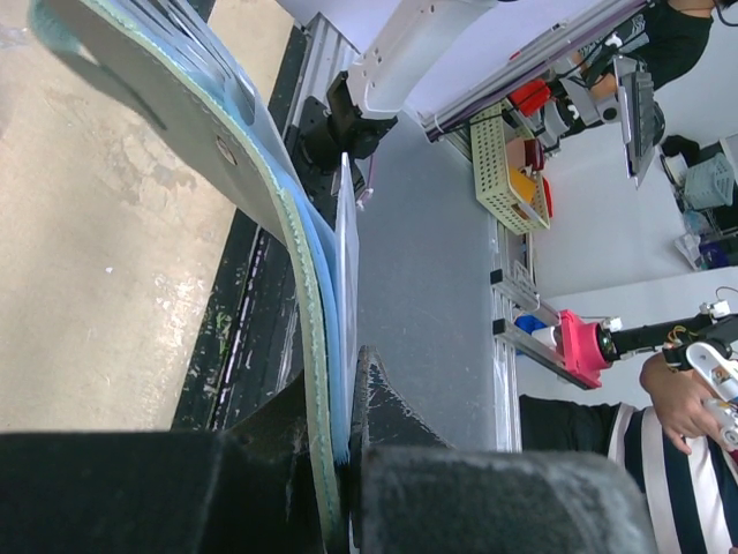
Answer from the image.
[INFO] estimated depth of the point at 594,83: 32 inches
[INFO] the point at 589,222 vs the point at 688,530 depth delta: 83 inches
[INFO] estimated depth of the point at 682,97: 103 inches
